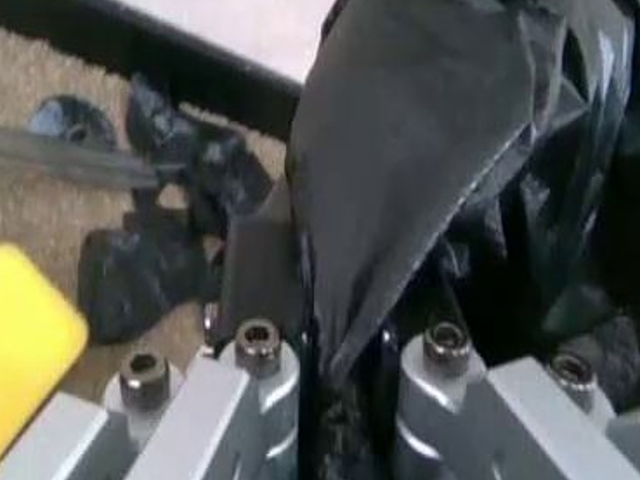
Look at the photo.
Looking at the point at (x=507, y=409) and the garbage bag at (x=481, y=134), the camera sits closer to the point at (x=507, y=409).
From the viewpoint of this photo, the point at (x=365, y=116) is 11.0 cm away.
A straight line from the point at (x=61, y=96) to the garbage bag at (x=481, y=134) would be 36.8 cm long.
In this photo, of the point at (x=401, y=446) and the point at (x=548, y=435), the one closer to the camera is the point at (x=548, y=435).
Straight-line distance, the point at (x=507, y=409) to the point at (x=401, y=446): 2.4 cm.
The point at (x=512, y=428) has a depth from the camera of 7.6 cm.
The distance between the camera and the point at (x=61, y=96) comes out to 39.2 cm.
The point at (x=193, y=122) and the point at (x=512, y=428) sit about 40.7 cm from each other.
